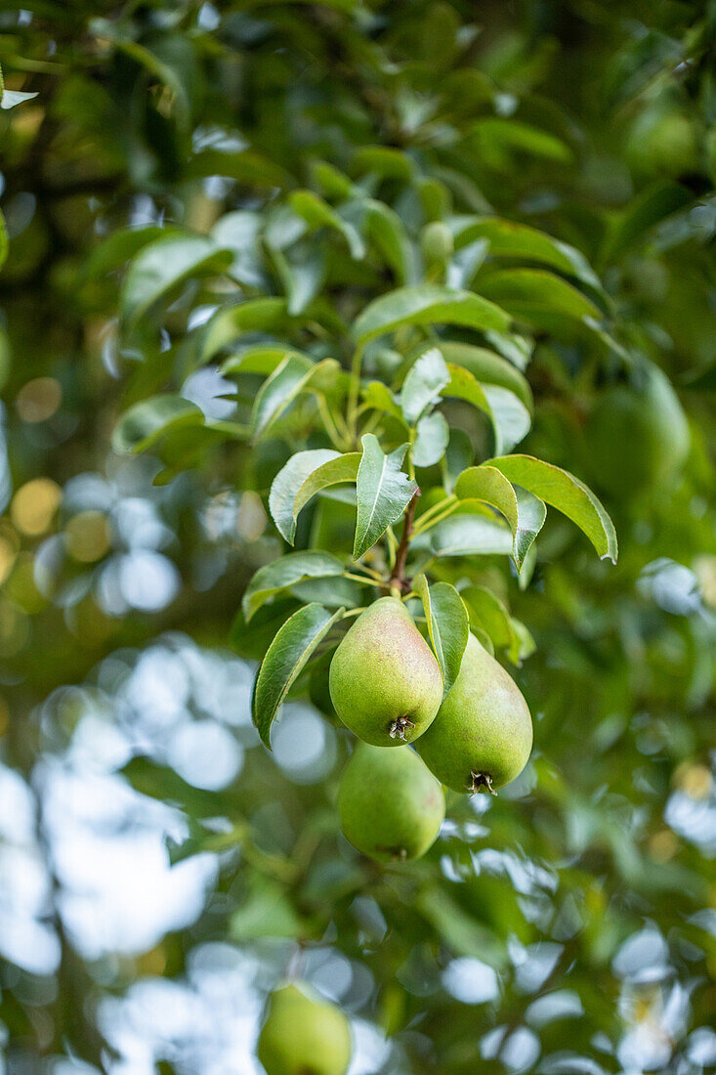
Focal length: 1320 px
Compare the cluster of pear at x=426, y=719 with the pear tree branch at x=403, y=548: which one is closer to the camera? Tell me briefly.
That's the cluster of pear.
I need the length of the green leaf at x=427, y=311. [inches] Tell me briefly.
Roughly 3.4 inches.
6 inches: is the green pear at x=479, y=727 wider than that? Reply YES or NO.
NO
